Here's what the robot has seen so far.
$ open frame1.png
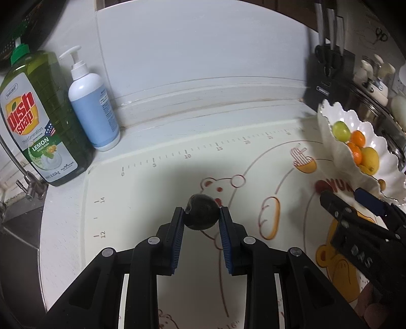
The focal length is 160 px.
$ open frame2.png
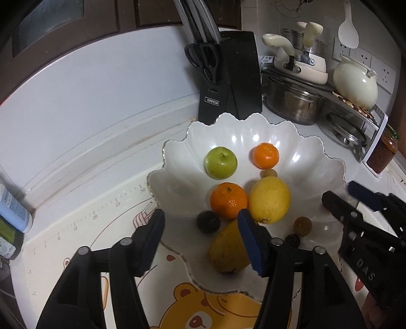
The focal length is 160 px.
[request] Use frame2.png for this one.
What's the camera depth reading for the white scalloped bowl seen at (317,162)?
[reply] 215 mm
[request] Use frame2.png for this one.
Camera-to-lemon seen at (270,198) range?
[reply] 160 mm
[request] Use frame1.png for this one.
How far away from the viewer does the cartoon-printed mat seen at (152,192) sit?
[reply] 186 mm
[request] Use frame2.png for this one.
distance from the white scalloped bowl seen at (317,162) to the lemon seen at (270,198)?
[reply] 144 mm
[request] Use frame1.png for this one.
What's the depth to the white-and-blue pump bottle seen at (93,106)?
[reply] 171 mm
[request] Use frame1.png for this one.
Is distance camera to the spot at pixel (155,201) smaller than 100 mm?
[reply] nope
